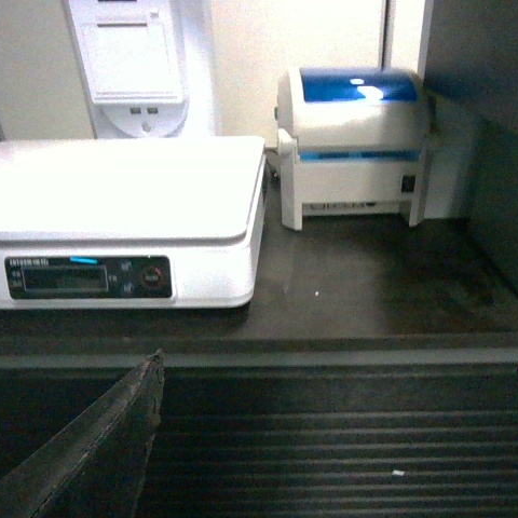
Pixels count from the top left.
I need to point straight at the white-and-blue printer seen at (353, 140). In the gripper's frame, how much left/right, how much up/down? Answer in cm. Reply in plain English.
Go 4.9 cm to the right and 4.8 cm down.

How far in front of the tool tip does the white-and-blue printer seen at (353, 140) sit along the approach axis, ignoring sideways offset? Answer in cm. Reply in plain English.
40.8 cm along the approach axis.

